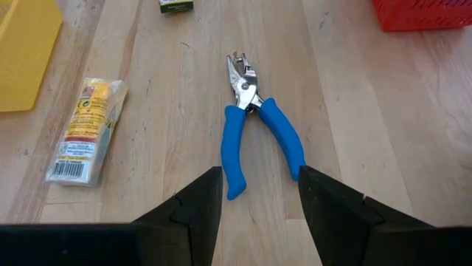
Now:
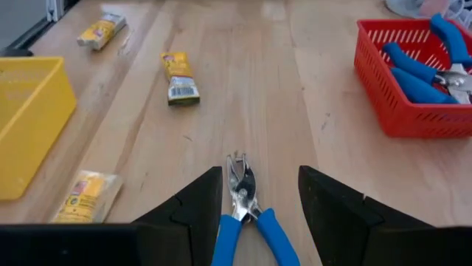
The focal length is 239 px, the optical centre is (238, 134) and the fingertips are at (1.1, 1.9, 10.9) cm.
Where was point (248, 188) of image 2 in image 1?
[250, 82]
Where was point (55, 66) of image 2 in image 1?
out of view
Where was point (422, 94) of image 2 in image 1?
out of view
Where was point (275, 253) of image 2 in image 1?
[278, 137]
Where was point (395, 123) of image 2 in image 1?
[392, 16]
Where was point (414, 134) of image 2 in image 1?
[410, 27]
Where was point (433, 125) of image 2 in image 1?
[430, 13]
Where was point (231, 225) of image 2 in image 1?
[235, 115]
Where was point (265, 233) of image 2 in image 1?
[268, 119]
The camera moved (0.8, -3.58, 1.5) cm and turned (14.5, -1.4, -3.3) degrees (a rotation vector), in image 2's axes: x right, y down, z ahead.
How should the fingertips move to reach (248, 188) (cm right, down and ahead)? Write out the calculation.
Match in image 1: (250, 82)
Lens distortion: small
Corrected for the turn = (250, 82) rotated by (-14.5, 1.4, 3.3) degrees = (257, 144)
Parallax in y = 144 − 188 = -44 px
Pixels from centre = 144 − 134 = 10 px
Depth = (focal length × move down − pixels from centre × move ahead) ÷ parallax = (239 × (-3.58) − 10 × 1.5) ÷ (-44) = (-855.62 − 15) ÷ (-44) = -870.62 ÷ (-44) = 19.8 cm
Right of the camera = (x − centre x) × depth ÷ focal length = (248 − 238) × 19.8 ÷ 239 = 0.8 cm
Down from the camera = (y − centre y) × depth ÷ focal length = (188 − 134) × 19.8 ÷ 239 = 4.5 cm
From the fingertips = (right, down, depth) − fingertips = (0.8, 4.5, 19.8) − (1.1, 1.9, 10.9) = (-0.3, 2.6, 8.9) cm
If I closed now, would that point be between the fingertips? no
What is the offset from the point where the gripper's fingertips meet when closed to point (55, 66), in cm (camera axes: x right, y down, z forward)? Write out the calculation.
Match in image 1: out of view, so can't triangulate
Estimated depth ≈ 24.9 cm
Right of the camera ≈ -19.3 cm
Down from the camera ≈ -7.1 cm
From the fingertips = (right, down, depth) − fingertips = (-19.3, -7.1, 24.9) − (1.1, 1.9, 10.9) = (-20.4, -9.0, 14.0) cm
If I closed now, would that point be between the fingertips? no
